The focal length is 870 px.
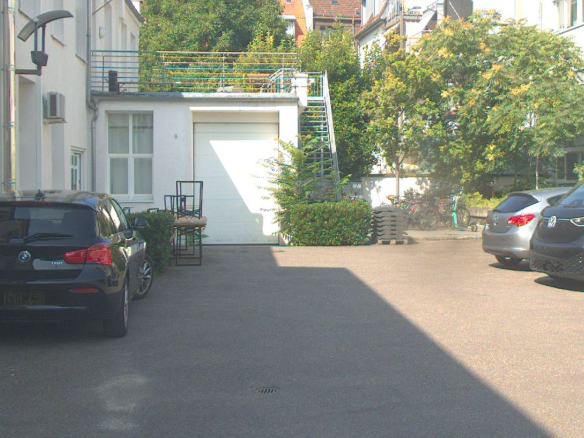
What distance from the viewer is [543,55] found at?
100 ft

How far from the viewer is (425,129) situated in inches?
1174

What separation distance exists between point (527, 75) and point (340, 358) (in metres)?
24.6

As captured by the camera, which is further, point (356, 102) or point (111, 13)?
point (356, 102)

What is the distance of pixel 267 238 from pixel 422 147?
10995mm

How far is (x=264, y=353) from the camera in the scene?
27.7ft

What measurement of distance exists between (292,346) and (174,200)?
41.0 ft

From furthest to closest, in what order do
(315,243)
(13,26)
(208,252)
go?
(315,243)
(208,252)
(13,26)

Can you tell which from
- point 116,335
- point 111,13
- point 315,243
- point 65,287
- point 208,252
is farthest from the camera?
point 111,13

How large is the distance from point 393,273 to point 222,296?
4250mm

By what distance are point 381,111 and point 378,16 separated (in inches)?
1041

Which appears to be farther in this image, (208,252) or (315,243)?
(315,243)

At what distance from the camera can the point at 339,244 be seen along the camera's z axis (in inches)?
889

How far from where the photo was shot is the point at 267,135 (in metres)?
25.1

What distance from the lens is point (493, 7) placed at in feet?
128

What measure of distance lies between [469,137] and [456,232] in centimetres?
615

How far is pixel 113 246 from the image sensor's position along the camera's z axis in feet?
28.0

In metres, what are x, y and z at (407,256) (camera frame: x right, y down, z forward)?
(2.64, 0.82, 19.69)

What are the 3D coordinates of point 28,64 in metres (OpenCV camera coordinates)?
(-5.22, -2.93, 17.38)

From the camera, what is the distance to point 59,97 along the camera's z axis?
18.5 m

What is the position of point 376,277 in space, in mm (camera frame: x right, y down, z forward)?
(1449, 957, 14725)

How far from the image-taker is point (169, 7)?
56830 millimetres

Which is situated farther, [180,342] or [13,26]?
[13,26]
